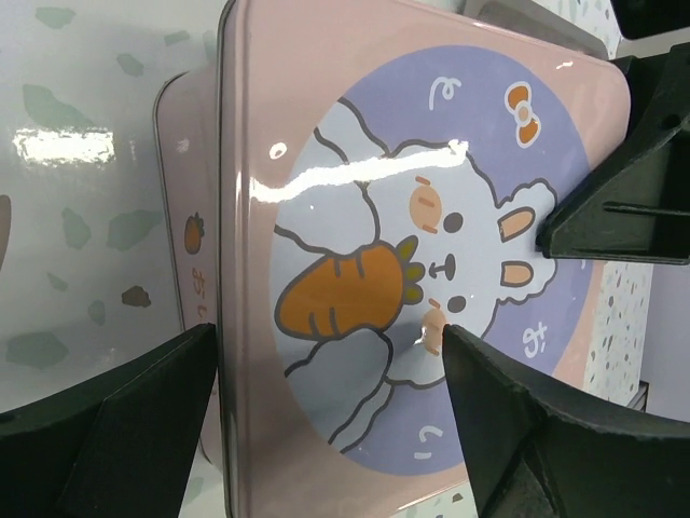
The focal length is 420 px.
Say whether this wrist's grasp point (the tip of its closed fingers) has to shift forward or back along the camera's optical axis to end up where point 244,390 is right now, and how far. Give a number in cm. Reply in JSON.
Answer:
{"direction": "back", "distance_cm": 2.8}

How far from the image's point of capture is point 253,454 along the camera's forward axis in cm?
12.7

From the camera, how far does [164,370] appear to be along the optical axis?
4.11 inches

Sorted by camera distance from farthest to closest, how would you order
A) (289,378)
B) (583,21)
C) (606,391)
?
(606,391), (583,21), (289,378)

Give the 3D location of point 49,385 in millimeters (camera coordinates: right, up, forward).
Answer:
(-110, -45, 150)

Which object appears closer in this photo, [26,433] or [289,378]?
[26,433]

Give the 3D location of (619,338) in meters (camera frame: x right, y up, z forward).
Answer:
(0.404, -0.114, 0.628)

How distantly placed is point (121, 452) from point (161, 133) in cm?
12.0

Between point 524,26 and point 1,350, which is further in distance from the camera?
point 524,26

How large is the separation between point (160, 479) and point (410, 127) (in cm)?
11.7

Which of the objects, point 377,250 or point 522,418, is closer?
point 522,418

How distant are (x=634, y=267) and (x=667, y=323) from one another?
18.6 cm

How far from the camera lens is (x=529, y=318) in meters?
0.179

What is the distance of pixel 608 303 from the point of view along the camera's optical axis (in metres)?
0.566

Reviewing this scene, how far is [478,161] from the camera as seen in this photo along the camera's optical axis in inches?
5.77

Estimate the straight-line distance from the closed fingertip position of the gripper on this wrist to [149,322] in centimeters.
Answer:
7.8

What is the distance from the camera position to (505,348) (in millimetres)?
174

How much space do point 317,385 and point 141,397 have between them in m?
0.053

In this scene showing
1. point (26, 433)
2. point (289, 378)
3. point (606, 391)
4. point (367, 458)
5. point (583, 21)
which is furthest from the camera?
point (606, 391)

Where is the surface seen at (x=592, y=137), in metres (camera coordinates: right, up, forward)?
(0.104, 0.054, 0.180)

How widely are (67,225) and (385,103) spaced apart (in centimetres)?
11.8

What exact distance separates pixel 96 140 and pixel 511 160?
0.151m

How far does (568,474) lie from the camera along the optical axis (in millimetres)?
65

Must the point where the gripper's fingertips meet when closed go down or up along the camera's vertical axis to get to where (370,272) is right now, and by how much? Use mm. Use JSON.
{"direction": "up", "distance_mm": 21}

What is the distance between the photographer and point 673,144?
0.191 m

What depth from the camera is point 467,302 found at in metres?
0.158

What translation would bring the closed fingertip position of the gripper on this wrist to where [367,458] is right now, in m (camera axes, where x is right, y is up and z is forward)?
(0.014, -0.045, 0.001)
